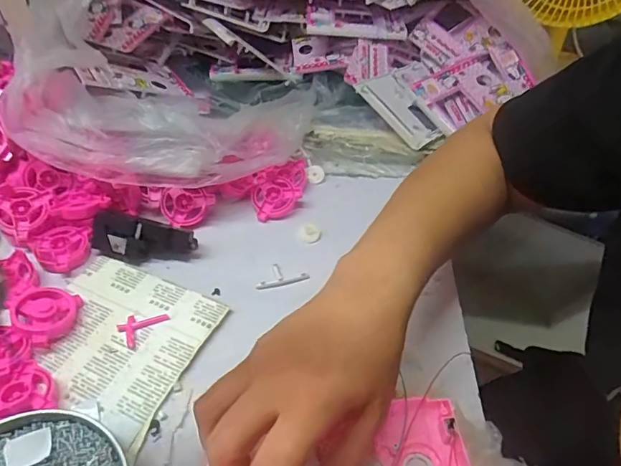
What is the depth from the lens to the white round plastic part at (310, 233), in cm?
49.0
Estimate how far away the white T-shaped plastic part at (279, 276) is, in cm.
44.6
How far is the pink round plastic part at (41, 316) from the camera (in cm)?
39.5
